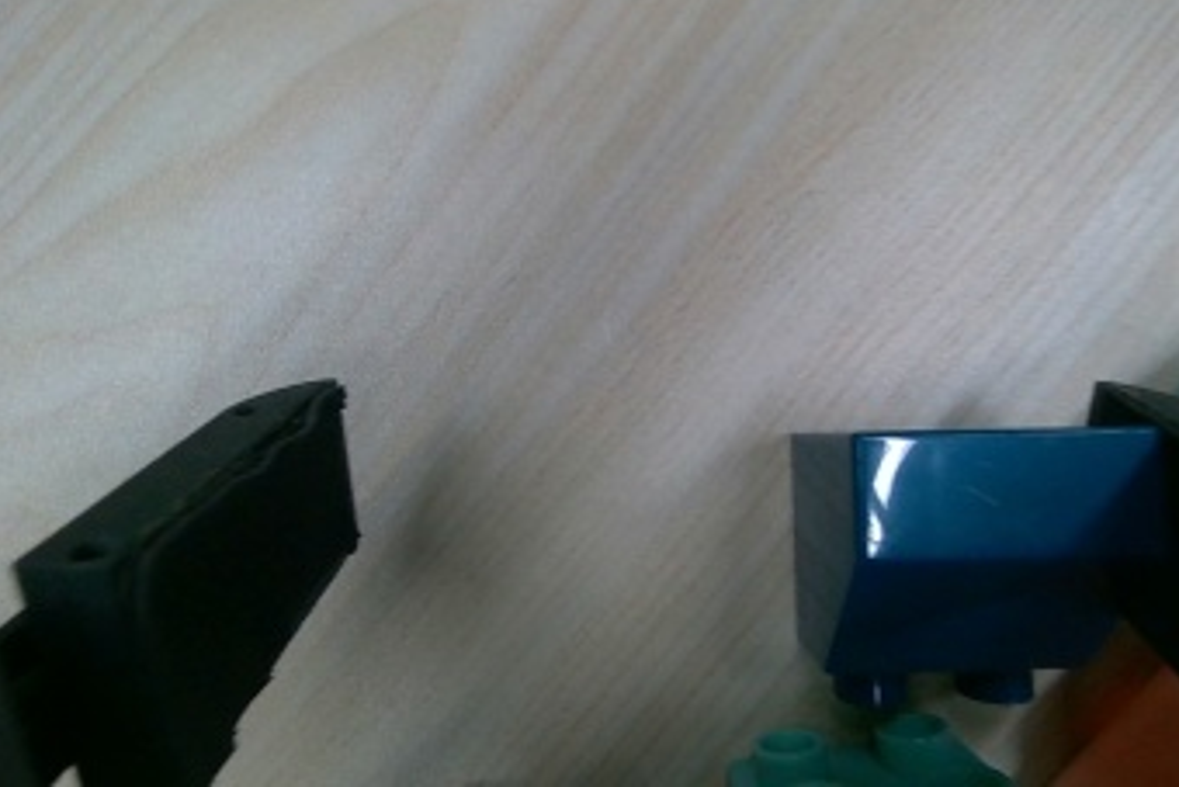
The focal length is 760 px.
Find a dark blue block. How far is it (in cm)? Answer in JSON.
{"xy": [965, 546], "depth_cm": 7.8}
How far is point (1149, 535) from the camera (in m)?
0.072
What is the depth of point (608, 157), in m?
0.112
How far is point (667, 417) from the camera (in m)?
0.108
